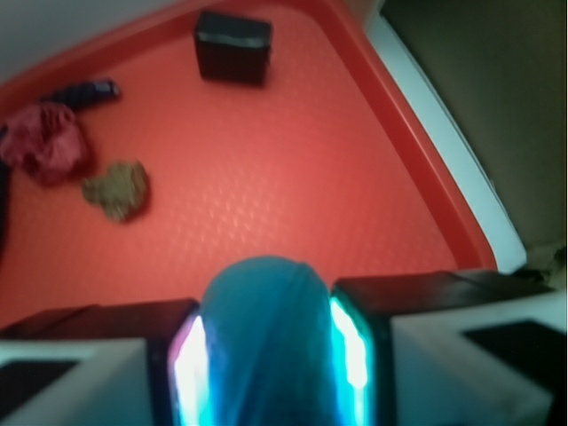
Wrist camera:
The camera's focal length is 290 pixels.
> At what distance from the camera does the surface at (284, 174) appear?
Approx. 19.8 cm
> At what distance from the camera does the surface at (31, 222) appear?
Approx. 18.4 cm
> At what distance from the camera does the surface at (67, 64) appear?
Approx. 19.8 cm
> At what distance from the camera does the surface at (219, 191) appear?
Approx. 19.4 cm
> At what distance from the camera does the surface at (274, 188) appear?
Approx. 19.6 cm
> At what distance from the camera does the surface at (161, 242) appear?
Approx. 18.7 cm
